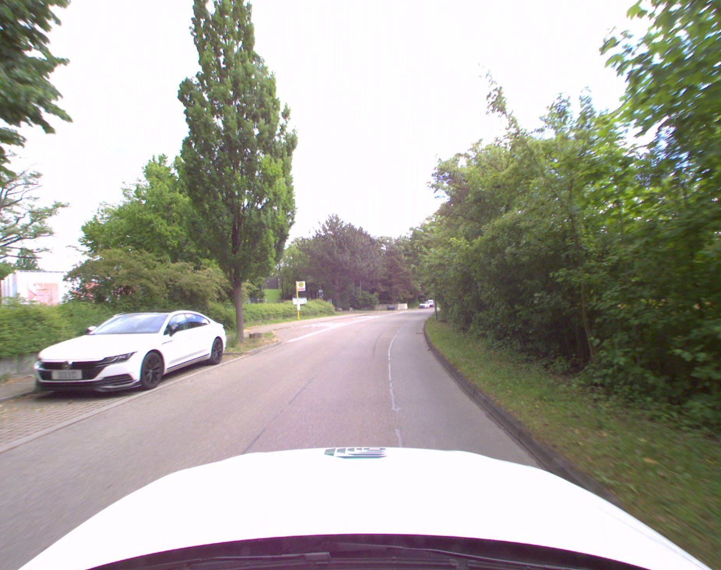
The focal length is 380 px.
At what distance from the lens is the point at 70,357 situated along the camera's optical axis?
596 cm

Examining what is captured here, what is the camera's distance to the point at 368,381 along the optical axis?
24.5 feet

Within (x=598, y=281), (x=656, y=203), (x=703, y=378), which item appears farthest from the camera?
(x=598, y=281)

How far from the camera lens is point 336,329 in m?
22.2

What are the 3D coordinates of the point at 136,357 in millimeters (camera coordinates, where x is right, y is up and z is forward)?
(-3845, -1222, 6282)

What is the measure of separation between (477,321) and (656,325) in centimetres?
902

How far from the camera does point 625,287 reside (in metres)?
5.83

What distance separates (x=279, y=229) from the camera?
13.8m

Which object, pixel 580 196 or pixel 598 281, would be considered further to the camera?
pixel 580 196

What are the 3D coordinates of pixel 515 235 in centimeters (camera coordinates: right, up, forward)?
(339, 106, 855)

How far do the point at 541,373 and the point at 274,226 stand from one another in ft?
32.4

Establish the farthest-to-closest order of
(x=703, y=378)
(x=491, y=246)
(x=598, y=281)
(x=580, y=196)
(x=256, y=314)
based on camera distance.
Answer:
1. (x=256, y=314)
2. (x=491, y=246)
3. (x=580, y=196)
4. (x=598, y=281)
5. (x=703, y=378)

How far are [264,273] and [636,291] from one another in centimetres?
1105

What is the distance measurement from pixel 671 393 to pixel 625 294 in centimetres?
134

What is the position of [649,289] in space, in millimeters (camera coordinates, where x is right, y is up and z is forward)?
(3849, -70, 5192)

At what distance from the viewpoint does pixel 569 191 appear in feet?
19.8

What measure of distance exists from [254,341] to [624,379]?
442 inches

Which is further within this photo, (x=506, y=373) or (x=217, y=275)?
(x=217, y=275)

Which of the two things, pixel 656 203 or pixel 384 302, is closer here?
pixel 656 203

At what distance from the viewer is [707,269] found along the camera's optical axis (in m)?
3.88

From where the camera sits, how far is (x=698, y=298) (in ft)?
14.4

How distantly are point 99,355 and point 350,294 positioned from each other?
179ft

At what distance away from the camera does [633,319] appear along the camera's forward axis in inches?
198
